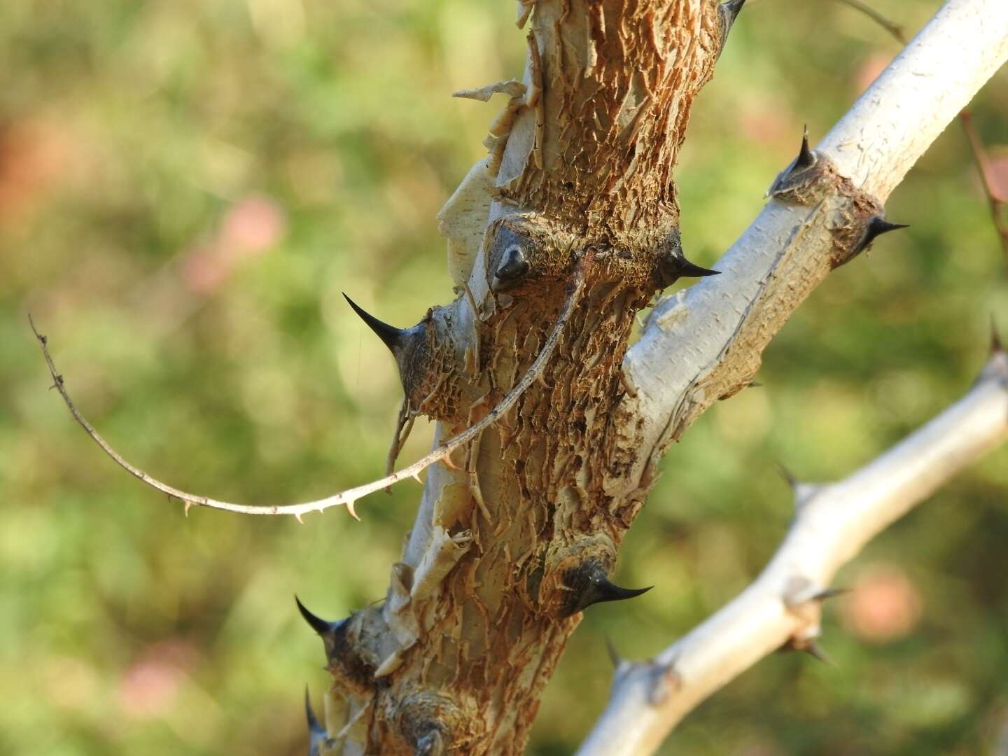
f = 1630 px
### What distance is the curved thorn at (378,325) from the camera at?
30.0 cm.

### Can u tell how long the dark thorn at (593,588) is
1.6 cm.

### Distance between the knot on branch at (834,203) and the thorny branch at (351,492) please
12.0 cm.

### Hey, how wide's the dark thorn at (593,588)?
0.8 cm.

